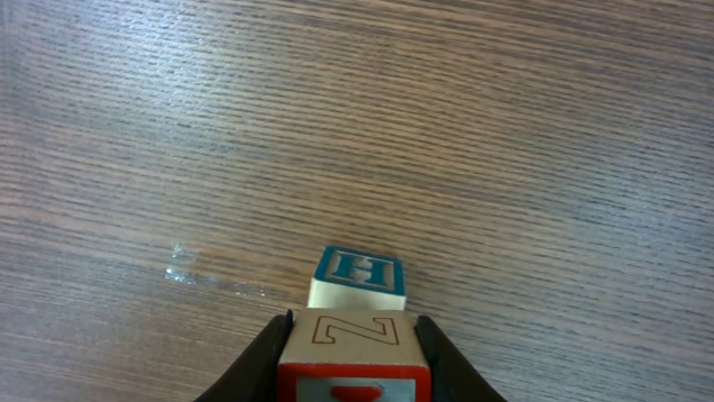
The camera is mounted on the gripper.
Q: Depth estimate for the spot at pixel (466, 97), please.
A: 12.6 cm
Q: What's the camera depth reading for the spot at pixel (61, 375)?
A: 16.2 cm
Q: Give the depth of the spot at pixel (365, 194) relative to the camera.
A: 13.6 cm
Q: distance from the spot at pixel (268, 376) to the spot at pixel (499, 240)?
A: 10.1 cm
